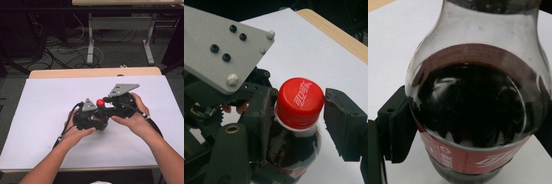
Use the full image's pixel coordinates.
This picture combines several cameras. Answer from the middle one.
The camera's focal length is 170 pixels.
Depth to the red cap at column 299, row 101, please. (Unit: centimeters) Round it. Around 10 cm.
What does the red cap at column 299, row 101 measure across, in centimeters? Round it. Around 3 cm.
